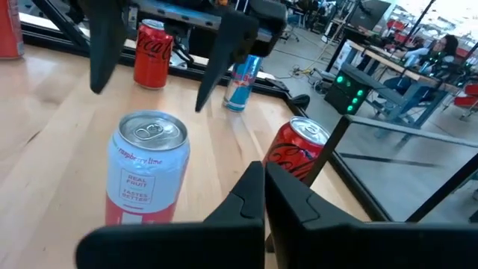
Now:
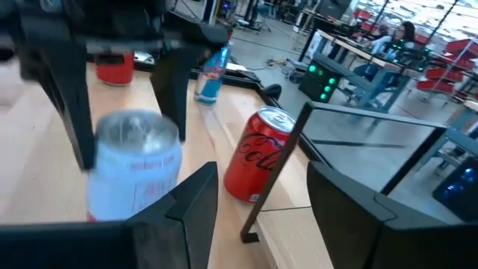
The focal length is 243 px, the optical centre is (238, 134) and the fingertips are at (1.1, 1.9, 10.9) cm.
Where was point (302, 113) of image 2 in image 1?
[338, 126]
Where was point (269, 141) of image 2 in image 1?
[300, 152]
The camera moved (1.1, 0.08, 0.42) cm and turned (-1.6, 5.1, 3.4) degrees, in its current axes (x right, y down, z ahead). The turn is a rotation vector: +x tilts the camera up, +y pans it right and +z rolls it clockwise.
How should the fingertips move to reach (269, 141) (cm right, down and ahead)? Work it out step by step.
Same point in image 1: (300, 152)
Lens distortion: small
With the camera's turn undone = (300, 152) rotated by (1.6, -5.1, -3.4) degrees = (278, 142)
Parallax in x = 278 - 269 = 9 px, too small to triangulate
Depth by eye ≈ 27.6 cm
Right of the camera = (x - centre x) × depth / focal length = (269 - 238) × 27.6 / 243 = 3.5 cm
Down from the camera = (y - centre y) × depth / focal length = (141 - 134) × 27.6 / 243 = 0.8 cm
From the fingertips = (right, down, depth) - fingertips = (3.5, 0.8, 27.6) - (1.1, 1.9, 10.9) = (2.4, -1.1, 16.7) cm
Between the fingers? no
